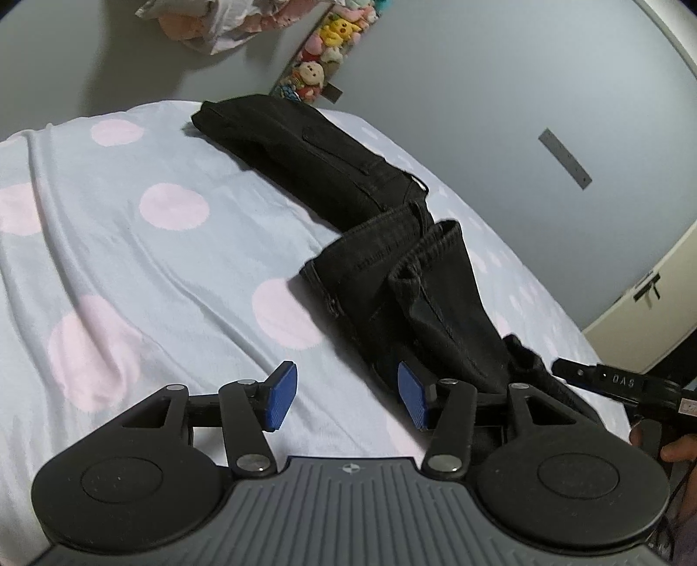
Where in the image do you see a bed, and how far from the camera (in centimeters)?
<131, 244>, 20.1 cm
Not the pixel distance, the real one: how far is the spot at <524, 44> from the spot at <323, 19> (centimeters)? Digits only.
114.5
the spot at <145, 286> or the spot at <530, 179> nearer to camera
spot at <145, 286>
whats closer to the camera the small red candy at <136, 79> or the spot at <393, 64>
no small red candy in this image
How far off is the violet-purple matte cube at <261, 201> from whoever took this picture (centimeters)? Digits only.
not found
